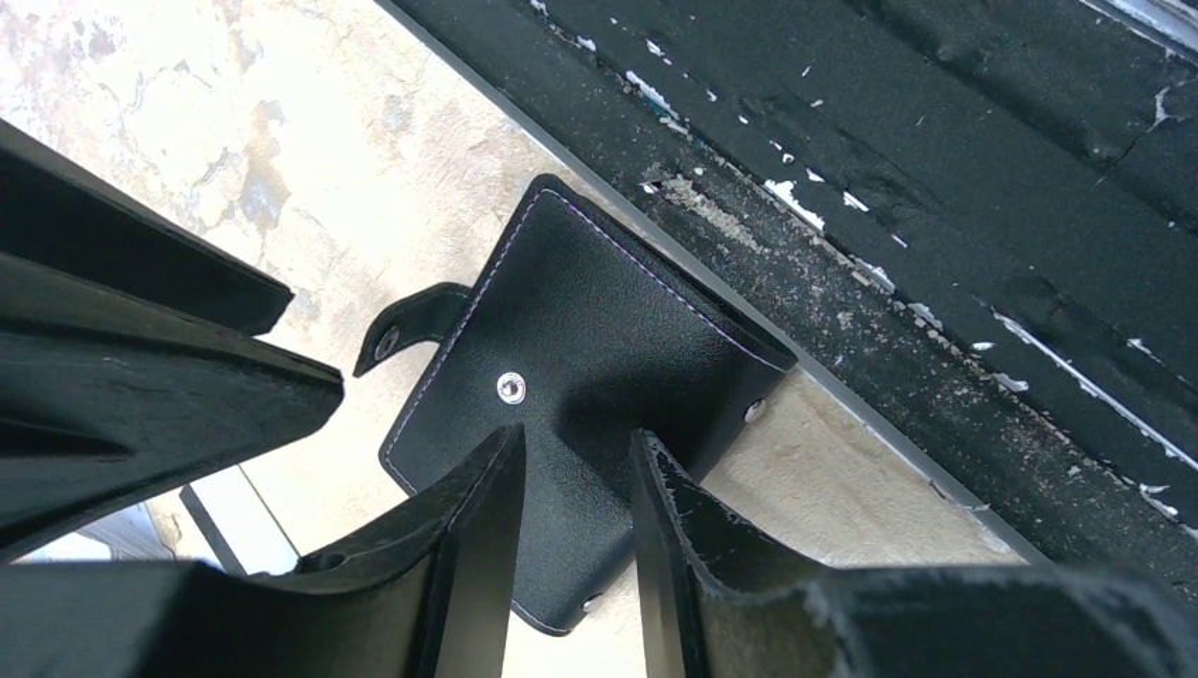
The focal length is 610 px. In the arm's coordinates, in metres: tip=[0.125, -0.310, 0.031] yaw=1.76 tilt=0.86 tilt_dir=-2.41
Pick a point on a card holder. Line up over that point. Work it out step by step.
Card holder: at (592, 339)
Spot straight below the gripper: (593, 435)
Offset right in the picture: about 0.001 m
Offset up in the picture: about 0.025 m
Picture right, in the arm's axes = (cos(yaw), sin(yaw)) = (cos(1.76), sin(1.76)) = (-0.188, 0.982)
Picture up, in the arm's axes = (-sin(yaw), cos(yaw)) = (-0.982, -0.188)
Move = offset right * picture right + offset up * picture up = 0.001 * (-0.188, 0.982) + 0.025 * (-0.982, -0.188) = (-0.025, -0.004) m
Goal = tip + move = (0.125, -0.310) + (-0.025, -0.004) = (0.100, -0.314) m
Distance to move = sqrt((-0.025)^2 + (-0.004)^2) = 0.025 m
Lined up before the move (within 0.02 m)? 0.025 >= 0.02, so no
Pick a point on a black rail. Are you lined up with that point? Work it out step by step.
Black rail: at (918, 212)
Spot straight below the gripper: (593, 435)
Offset right in the picture: about 0.071 m
Offset up in the picture: about 0.056 m
Picture right, in the arm's axes = (cos(yaw), sin(yaw)) = (cos(1.76), sin(1.76)) = (-0.188, 0.982)
Picture up, in the arm's axes = (-sin(yaw), cos(yaw)) = (-0.982, -0.188)
Move = offset right * picture right + offset up * picture up = 0.071 * (-0.188, 0.982) + 0.056 * (-0.982, -0.188) = (-0.068, 0.059) m
Goal = tip + move = (0.125, -0.310) + (-0.068, 0.059) = (0.057, -0.251) m
Distance to move = sqrt((-0.068)^2 + 0.059^2) = 0.090 m
Lined up (within 0.02 m)? 0.090 >= 0.02, so no
